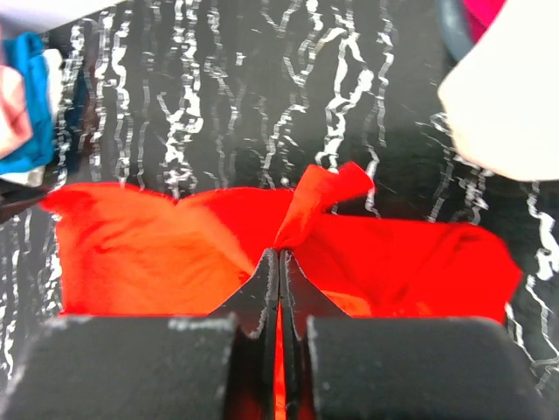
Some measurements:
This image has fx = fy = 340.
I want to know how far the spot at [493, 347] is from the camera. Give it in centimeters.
3 cm
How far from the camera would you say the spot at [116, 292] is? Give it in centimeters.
49 cm
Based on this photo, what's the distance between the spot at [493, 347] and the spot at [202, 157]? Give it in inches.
17 in
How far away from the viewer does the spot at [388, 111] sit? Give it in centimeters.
33 cm
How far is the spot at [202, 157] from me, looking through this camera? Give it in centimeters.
43 cm
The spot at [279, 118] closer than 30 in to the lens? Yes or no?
yes
